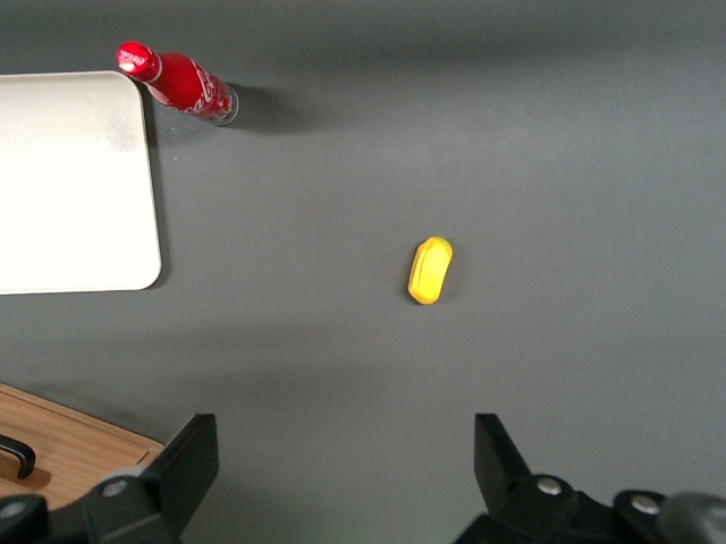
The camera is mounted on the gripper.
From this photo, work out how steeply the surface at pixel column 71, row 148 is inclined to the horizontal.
0 deg
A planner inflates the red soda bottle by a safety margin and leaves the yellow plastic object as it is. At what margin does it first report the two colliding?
0.265 m
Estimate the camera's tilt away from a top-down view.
9 deg
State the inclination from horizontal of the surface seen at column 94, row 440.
86 deg
